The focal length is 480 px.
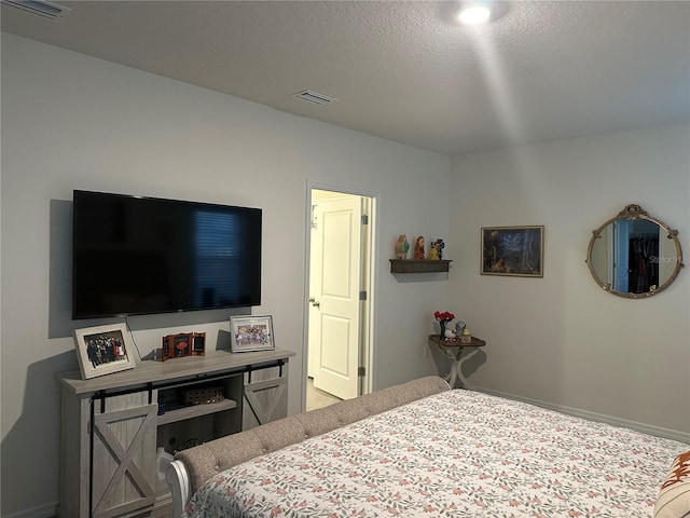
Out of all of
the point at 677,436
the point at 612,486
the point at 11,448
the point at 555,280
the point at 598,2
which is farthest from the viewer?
the point at 555,280

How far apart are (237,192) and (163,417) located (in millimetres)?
1579

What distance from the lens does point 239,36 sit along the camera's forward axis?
7.91 feet

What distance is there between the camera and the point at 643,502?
160 centimetres

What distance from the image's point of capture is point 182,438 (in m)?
3.19

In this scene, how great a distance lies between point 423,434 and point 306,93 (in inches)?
90.7

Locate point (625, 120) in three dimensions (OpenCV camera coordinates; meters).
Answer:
(2.23, -1.10, 3.77)

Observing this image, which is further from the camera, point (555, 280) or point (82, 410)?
point (555, 280)

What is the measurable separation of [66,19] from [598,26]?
2538 millimetres

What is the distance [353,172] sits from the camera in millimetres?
4270

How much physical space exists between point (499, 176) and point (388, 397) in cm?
309

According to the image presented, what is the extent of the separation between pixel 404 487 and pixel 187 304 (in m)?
1.93

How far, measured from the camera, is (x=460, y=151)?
5.07 m

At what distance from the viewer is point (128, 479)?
252 cm

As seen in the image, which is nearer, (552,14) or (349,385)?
(552,14)

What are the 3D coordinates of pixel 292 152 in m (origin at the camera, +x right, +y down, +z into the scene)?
(-0.42, -0.84, 3.78)

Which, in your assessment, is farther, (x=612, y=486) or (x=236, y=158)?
(x=236, y=158)

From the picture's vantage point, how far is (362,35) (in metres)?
2.37

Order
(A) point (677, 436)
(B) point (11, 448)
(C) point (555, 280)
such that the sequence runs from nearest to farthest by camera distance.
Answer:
(B) point (11, 448)
(A) point (677, 436)
(C) point (555, 280)

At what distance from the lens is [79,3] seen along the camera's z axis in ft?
7.02

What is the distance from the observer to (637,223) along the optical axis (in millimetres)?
4016

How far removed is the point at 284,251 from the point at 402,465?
220cm

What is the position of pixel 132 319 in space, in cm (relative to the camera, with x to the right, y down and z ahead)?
(-130, 37, 289)
